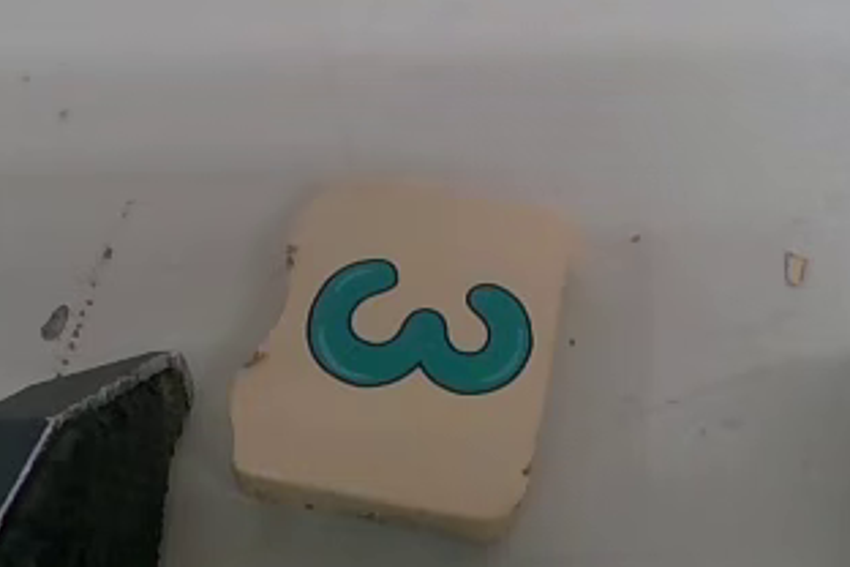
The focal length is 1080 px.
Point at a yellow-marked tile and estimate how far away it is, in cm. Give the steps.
Location: (393, 396)
Opposite edges: (273, 327), (546, 380)
Span in pixels = √((546 − 273)² + (380 − 327)²) = 278 px
Physical span ≈ 2.6 cm
Depth = focal length × physical span ÷ span in pixels = 1080 × 2.6 ÷ 278 = 10.1 cm
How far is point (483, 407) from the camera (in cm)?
9.6
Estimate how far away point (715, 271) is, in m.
0.110
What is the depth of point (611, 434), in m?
0.100
